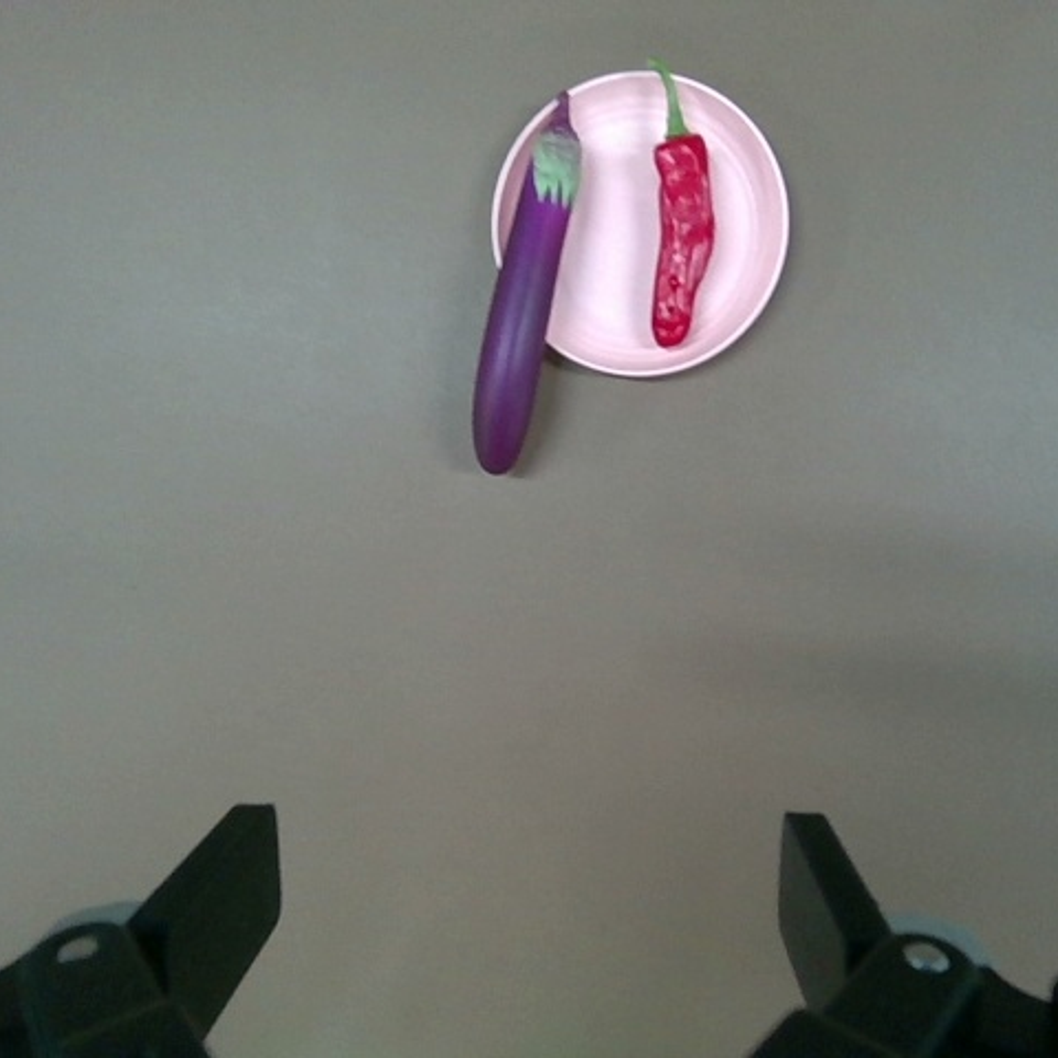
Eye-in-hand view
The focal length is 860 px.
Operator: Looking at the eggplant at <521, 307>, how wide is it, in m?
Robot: 0.037 m
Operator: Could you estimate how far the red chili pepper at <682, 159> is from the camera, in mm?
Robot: 551 mm
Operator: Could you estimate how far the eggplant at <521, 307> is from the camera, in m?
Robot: 0.544 m
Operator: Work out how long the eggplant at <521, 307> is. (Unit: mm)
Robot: 250 mm
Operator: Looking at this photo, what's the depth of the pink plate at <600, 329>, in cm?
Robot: 60.0 cm
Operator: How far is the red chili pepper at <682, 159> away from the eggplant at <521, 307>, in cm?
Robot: 14.3 cm
